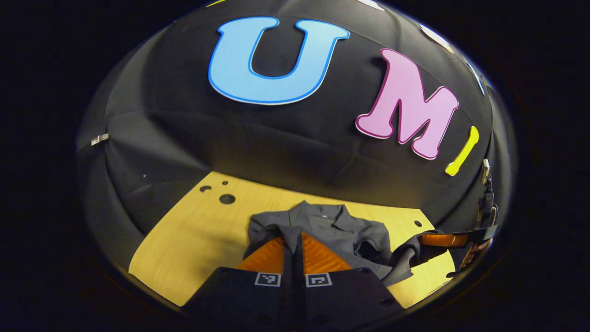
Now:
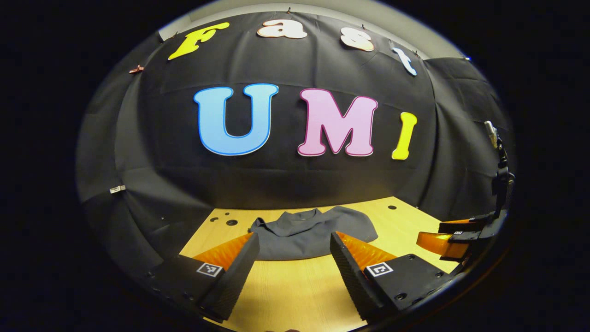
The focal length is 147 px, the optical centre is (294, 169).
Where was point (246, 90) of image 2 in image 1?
[300, 24]
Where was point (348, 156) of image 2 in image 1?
[411, 152]
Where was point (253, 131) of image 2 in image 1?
[296, 75]
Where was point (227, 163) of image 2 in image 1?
[240, 113]
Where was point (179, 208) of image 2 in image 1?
[169, 165]
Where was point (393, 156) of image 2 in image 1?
[447, 169]
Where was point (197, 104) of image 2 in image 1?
[219, 34]
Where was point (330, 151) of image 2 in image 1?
[395, 139]
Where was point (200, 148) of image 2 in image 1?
[205, 87]
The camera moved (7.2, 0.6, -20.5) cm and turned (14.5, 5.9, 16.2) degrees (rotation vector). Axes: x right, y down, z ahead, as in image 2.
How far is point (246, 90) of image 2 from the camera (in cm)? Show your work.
Match in image 1: (300, 24)
Lens distortion: too large to triangulate
Depth ≈ 44.6 cm
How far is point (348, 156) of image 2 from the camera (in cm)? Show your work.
Match in image 1: (411, 152)
Lens distortion: too large to triangulate
Depth ≈ 61.5 cm
